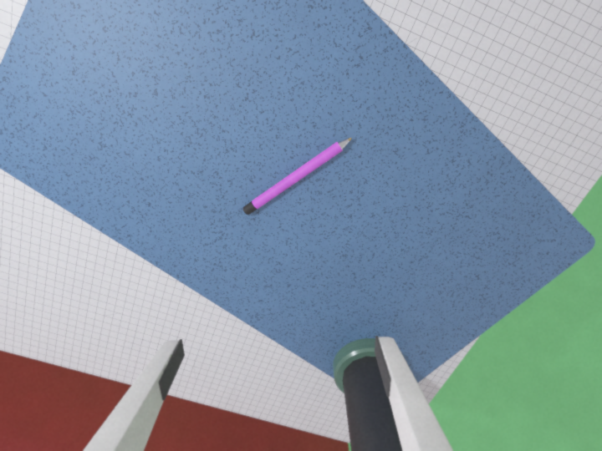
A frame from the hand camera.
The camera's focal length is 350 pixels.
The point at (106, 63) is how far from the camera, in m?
0.315m
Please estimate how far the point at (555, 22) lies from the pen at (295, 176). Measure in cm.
26.5cm
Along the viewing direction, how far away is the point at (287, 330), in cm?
43.7cm
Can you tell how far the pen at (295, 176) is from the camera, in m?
0.347m
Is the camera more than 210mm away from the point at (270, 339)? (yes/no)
yes
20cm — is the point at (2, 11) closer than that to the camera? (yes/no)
no
